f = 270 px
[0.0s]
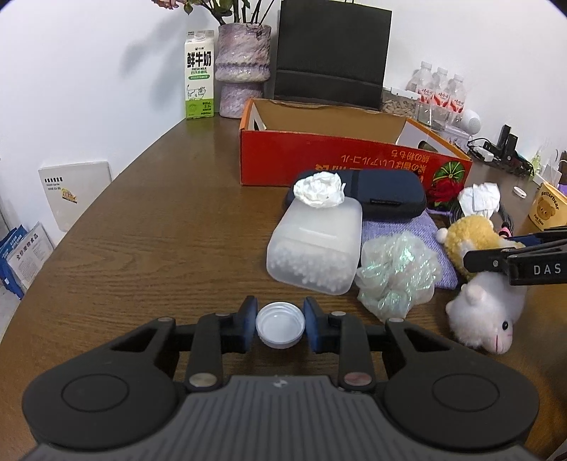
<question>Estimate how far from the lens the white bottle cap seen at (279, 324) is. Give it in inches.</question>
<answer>5.0 inches</answer>
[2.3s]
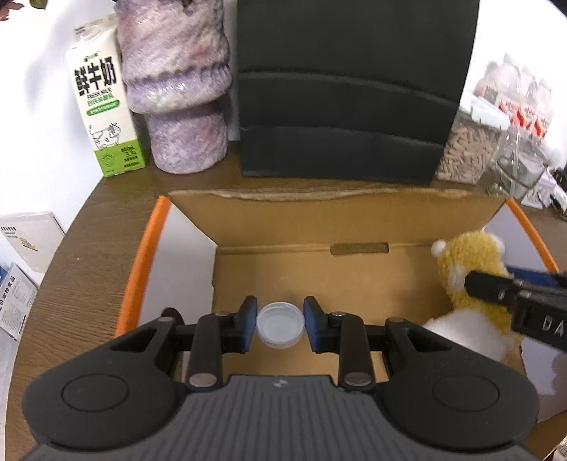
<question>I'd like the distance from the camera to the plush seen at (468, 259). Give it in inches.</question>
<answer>6.8 inches</answer>
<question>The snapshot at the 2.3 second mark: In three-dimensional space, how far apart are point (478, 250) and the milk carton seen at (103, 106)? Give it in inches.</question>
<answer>17.2 inches</answer>
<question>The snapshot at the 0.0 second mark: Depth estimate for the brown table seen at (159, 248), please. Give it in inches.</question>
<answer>8.9 inches</answer>
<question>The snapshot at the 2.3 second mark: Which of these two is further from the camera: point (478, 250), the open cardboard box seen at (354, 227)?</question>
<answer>the open cardboard box seen at (354, 227)</answer>
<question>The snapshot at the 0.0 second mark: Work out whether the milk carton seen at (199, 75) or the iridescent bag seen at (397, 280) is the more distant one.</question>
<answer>the milk carton</answer>
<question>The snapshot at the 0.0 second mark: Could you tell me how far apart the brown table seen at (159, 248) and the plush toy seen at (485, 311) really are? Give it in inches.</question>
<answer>10.8 inches</answer>
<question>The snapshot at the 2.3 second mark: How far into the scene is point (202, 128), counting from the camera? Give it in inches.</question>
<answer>11.5 inches</answer>
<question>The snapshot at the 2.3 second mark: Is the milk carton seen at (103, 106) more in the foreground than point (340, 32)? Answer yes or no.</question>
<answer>no</answer>
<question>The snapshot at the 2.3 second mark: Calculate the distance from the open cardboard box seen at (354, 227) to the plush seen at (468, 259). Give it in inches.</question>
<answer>4.1 inches</answer>
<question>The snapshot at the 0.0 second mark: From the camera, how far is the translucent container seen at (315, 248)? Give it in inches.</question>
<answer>7.1 inches</answer>
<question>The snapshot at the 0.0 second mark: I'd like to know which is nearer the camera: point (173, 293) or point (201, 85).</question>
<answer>point (173, 293)</answer>
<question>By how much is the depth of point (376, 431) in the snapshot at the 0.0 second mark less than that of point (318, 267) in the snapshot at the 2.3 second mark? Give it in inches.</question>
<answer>7.4 inches</answer>
